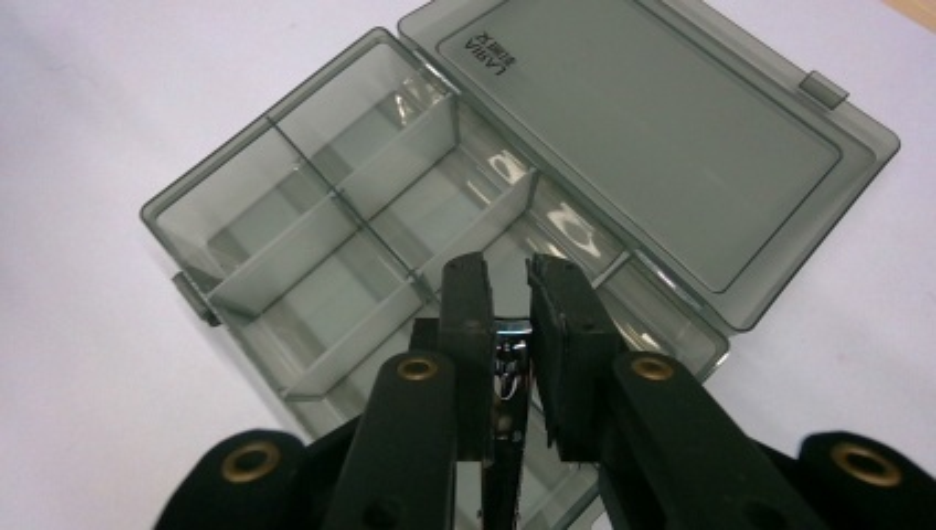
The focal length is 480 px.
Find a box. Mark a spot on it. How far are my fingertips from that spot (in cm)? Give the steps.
Where the fingertips would meet: at (504, 301), depth ≈ 11.2 cm
Box: at (592, 131), depth ≈ 23.0 cm
Forward = object depth − fingertip depth = 23.0 − 11.2 = 11.8 cm
Right of the fingertips ≈ 5.2 cm
Down from the fingertips ≈ -7.3 cm
Total distance = √(forward² + right² + down²) = √(11.8² + 5.2² + (-7.3)²) = 14.8 cm
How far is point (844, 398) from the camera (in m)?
0.20
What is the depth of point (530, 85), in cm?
23.6
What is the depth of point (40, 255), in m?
0.23
